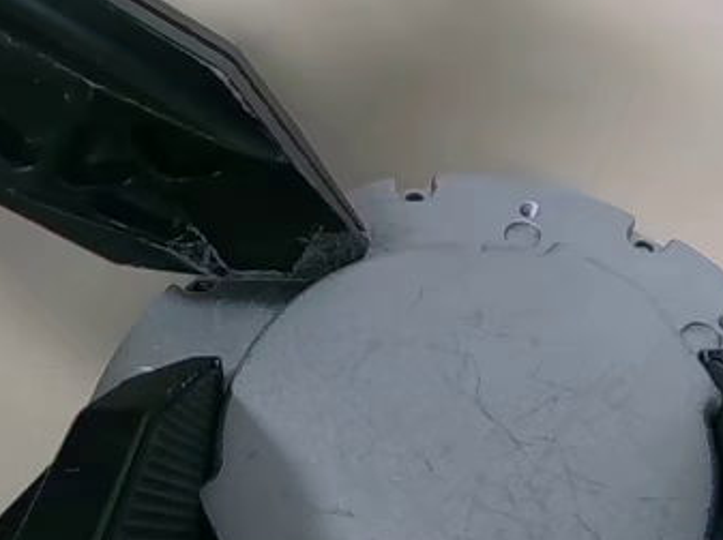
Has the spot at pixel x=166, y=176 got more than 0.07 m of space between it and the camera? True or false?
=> True
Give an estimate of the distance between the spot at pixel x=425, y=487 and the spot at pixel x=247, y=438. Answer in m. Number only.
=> 0.020
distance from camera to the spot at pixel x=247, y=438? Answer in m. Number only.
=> 0.090
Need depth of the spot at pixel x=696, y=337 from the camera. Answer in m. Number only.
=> 0.103
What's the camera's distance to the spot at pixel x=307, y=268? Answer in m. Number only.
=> 0.102
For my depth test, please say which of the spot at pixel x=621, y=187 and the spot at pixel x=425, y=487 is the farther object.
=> spot at pixel x=621, y=187
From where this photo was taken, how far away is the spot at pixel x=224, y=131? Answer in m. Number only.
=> 0.089
